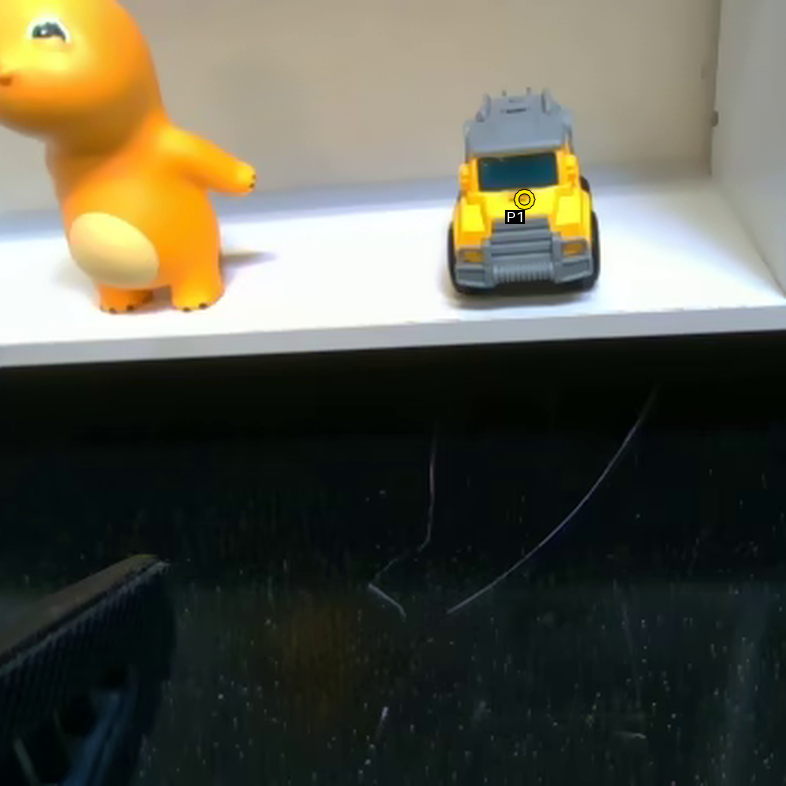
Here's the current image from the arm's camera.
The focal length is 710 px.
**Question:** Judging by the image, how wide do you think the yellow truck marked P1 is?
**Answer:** Maybe 0.054m.

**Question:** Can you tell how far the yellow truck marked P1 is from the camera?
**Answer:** The yellow truck marked P1 sits about 0.283m away.

